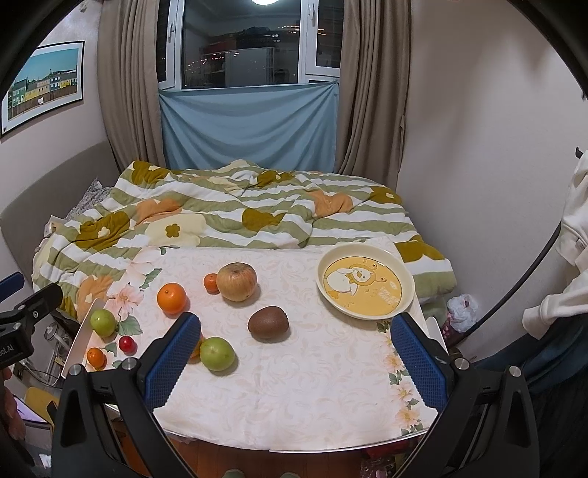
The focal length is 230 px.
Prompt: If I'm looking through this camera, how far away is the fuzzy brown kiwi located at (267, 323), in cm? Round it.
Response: About 33 centimetres from the camera.

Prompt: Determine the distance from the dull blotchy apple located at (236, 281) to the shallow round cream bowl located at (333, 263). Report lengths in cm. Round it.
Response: Close to 21 centimetres.

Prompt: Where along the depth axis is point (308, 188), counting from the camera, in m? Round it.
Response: It's 1.15 metres away.

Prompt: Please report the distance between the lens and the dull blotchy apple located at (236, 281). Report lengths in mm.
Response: Depth: 365 millimetres.

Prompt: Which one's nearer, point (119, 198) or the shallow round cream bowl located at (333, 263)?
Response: the shallow round cream bowl located at (333, 263)

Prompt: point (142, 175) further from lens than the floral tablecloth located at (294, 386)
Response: Yes

